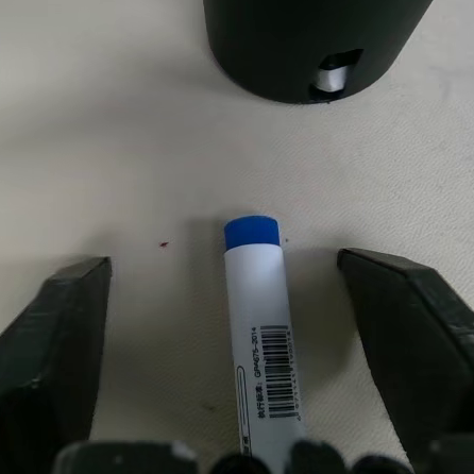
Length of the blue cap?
I'd put the blue cap at 0.012m.
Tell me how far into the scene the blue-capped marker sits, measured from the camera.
Its depth is about 0.084m.
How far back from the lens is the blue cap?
0.096m or so.
